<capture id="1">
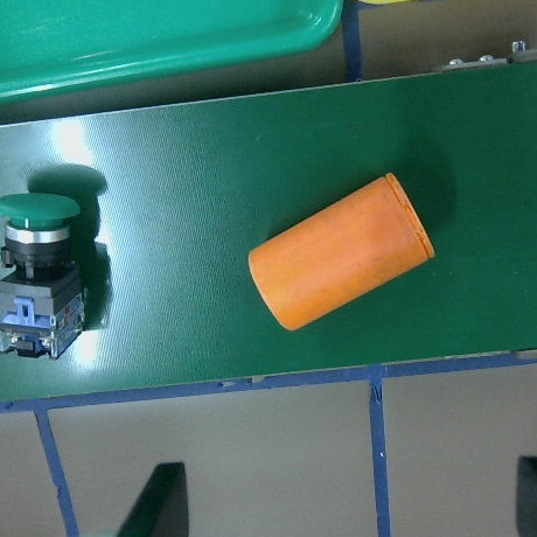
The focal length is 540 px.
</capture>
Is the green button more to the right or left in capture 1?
left
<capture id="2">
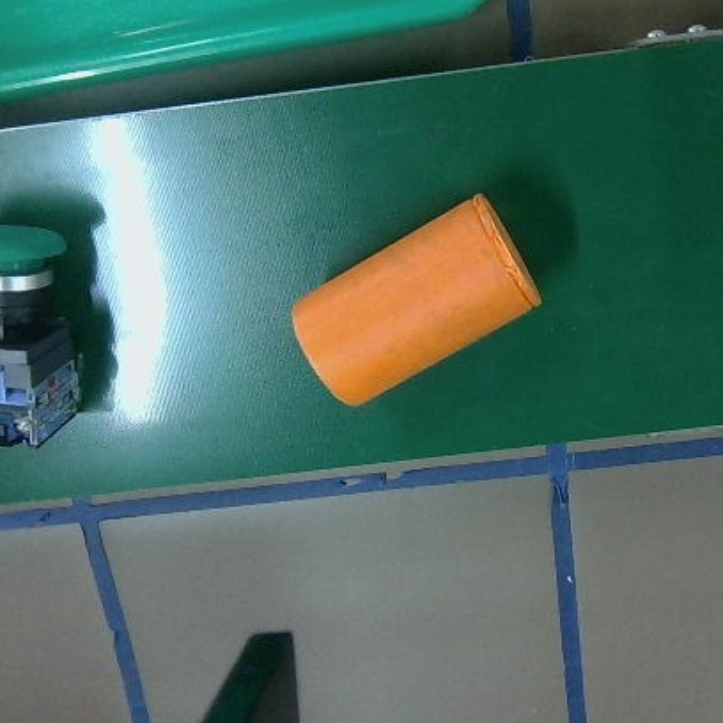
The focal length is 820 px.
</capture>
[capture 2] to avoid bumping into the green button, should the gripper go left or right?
right
